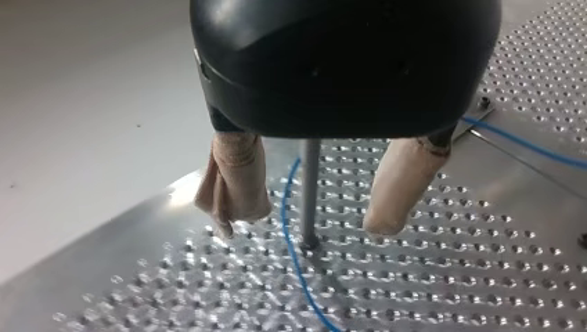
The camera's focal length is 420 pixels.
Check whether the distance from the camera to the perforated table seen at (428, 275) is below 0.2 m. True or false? False.
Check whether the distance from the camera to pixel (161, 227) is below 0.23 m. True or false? False.
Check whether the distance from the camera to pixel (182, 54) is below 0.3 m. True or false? False.
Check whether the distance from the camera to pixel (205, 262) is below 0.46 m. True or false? True.
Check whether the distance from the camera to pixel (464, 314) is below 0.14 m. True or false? False.
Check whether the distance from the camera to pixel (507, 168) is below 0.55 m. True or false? True.
